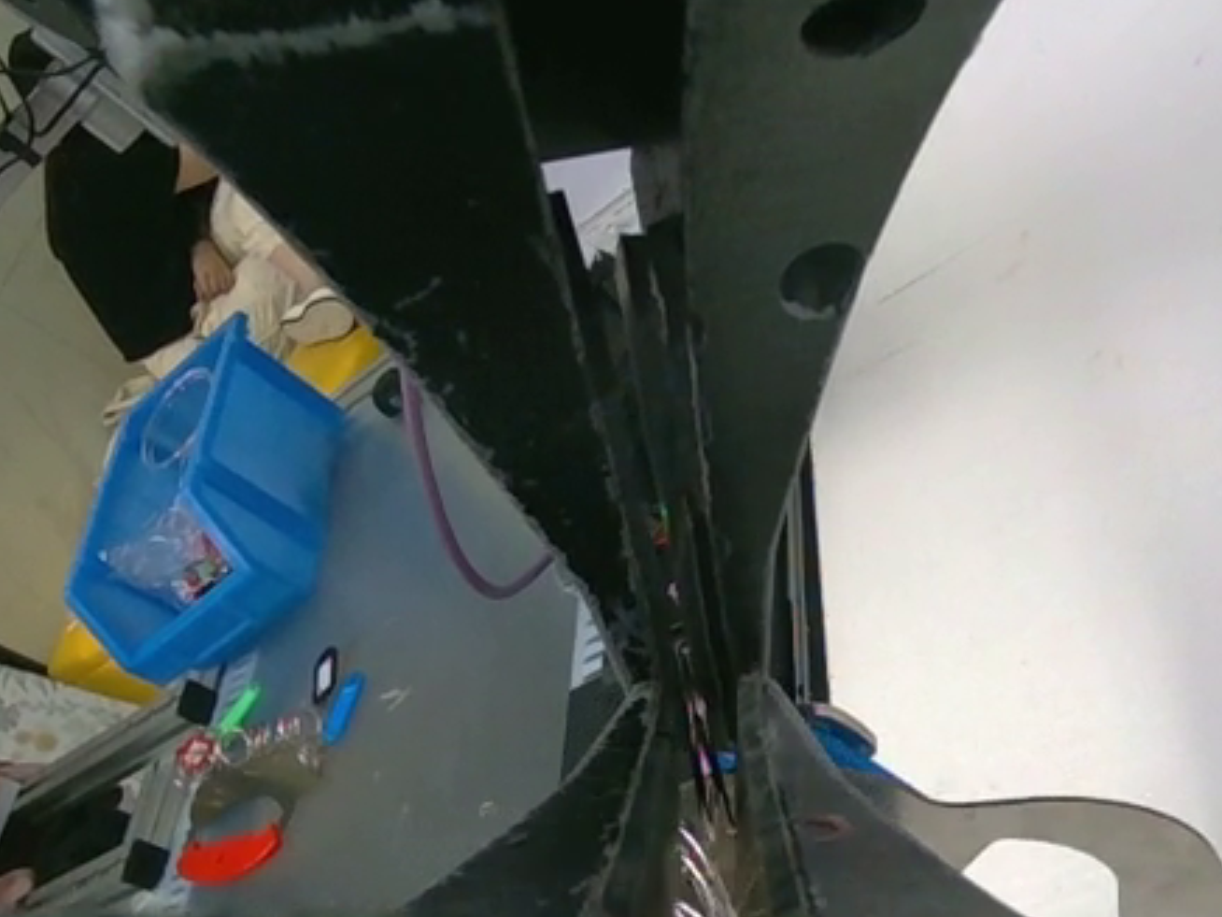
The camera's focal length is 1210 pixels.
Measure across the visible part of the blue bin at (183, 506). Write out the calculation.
Physical size: about 24.7 cm
Edge pixels: (90, 631), (324, 397)
Apparent size = sqrt((324 - 90)^2 + (631 - 397)^2) = 331 px
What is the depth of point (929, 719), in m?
0.447
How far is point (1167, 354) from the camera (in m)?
0.462
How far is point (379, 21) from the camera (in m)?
0.067
